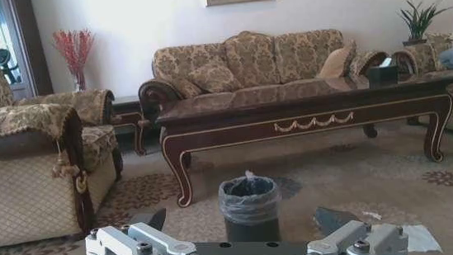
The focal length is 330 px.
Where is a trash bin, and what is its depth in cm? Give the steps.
Position in the image: (250, 197)
Edge pixels: (219, 207), (277, 207)
Apparent span = 277 - 219 = 58 px
True span: about 21.7 cm
Distance = focal length * true span / apparent span = 330 * 21.7 / 58 = 123.5 cm
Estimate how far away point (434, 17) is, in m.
3.849
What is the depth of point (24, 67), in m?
3.072
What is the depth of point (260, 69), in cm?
344.4
